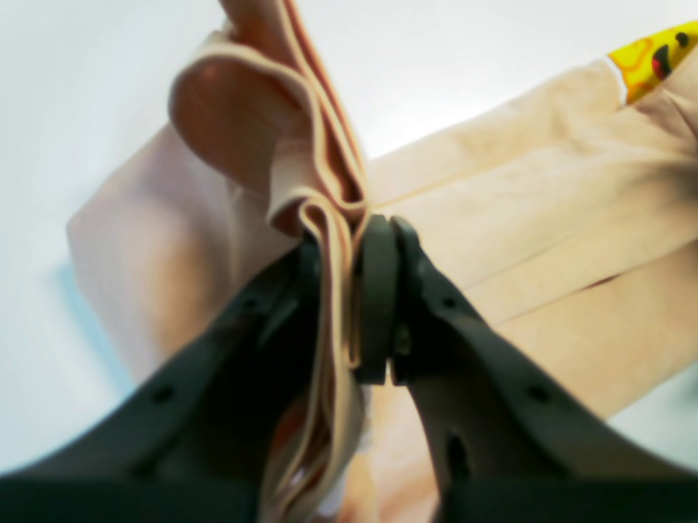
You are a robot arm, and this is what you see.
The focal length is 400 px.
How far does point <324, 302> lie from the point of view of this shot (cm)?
The depth is 9.6 cm.
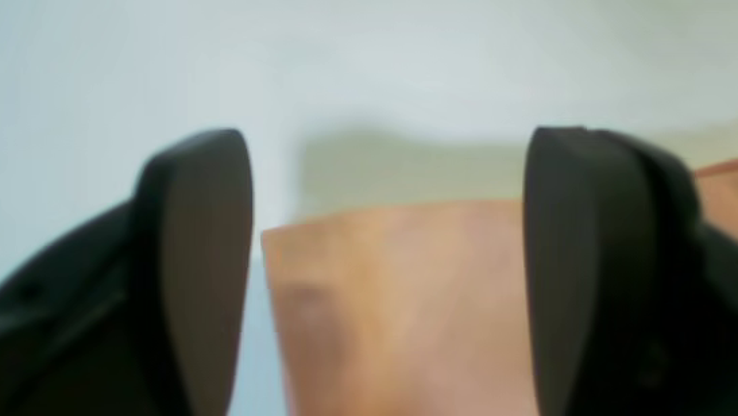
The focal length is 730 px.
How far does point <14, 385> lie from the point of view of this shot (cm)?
The depth is 6.8 cm.
